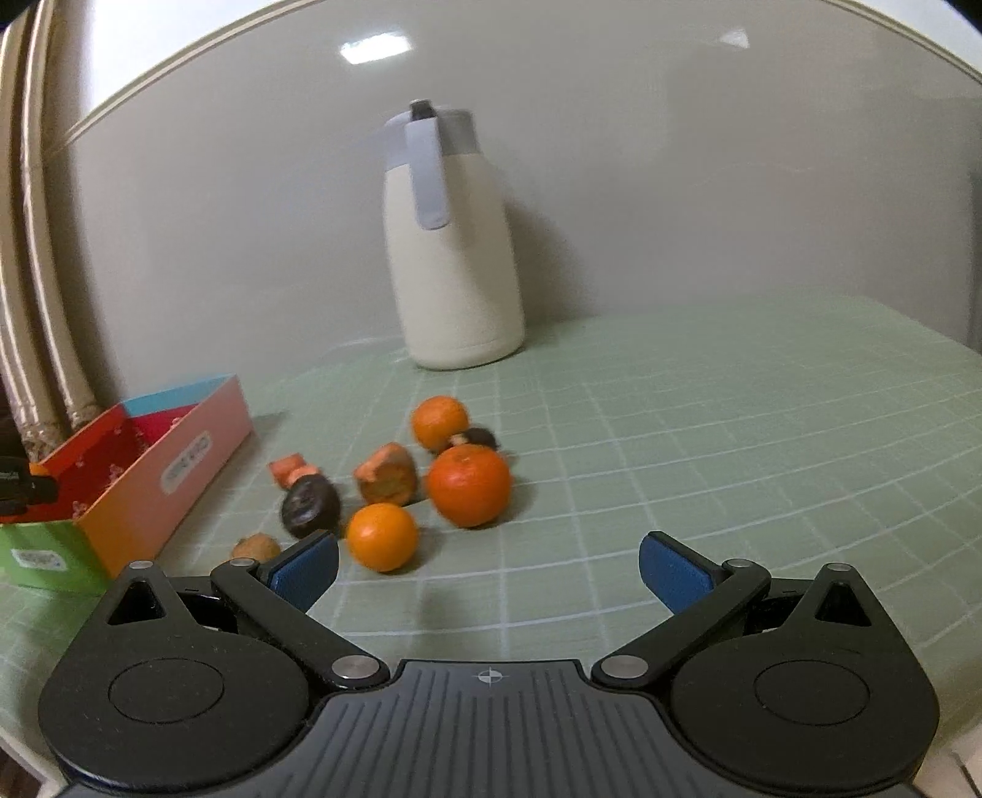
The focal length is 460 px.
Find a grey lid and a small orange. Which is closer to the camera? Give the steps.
Grey lid: pixel (455, 123), depth ~ 36.7 cm
Small orange: pixel (468, 483), depth ~ 21.4 cm
Compare the depths: 21.4 < 36.7
Answer: small orange
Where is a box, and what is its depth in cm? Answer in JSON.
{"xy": [131, 475], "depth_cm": 21.9}
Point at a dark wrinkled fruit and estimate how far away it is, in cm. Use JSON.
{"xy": [312, 503], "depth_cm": 22.7}
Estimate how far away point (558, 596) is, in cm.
17.7
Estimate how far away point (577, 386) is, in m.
0.371
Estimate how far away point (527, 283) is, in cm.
56.0
